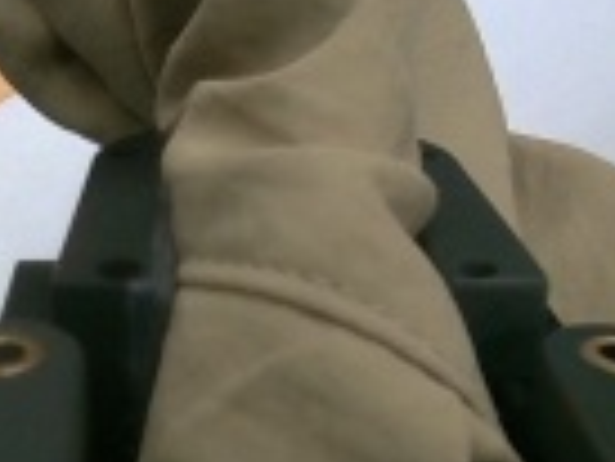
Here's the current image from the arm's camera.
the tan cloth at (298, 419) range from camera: 74 mm
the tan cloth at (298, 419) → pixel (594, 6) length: 454 mm
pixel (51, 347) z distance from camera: 77 mm
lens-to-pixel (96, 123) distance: 135 mm
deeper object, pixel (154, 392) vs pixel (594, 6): pixel (594, 6)
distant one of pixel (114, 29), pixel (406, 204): pixel (114, 29)
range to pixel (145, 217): 93 mm
